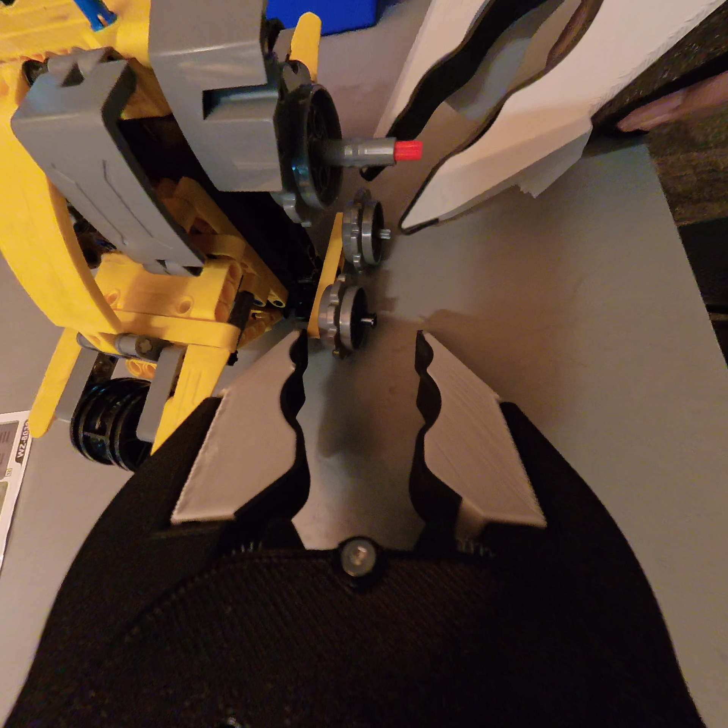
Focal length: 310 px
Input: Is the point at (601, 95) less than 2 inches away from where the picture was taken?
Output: no
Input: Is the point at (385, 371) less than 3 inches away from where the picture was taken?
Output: no
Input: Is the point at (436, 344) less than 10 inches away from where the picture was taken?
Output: yes
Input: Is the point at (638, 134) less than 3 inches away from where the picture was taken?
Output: no
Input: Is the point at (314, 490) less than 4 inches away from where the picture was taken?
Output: no
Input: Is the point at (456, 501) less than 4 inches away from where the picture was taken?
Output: yes
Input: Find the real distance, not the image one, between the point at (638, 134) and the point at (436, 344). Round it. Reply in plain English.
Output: My estimate is 7 inches.
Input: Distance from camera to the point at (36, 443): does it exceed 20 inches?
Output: no
